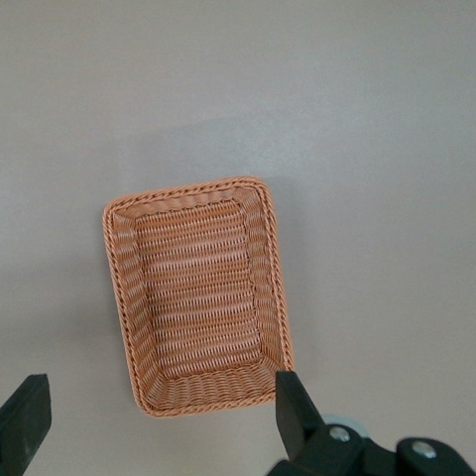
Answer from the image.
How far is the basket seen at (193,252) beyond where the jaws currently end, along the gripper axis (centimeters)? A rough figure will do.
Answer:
44 cm.
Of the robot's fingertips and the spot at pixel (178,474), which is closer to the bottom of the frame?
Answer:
The spot at pixel (178,474).
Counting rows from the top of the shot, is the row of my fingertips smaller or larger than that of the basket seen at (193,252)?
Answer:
Larger.
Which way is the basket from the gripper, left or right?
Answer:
Right.
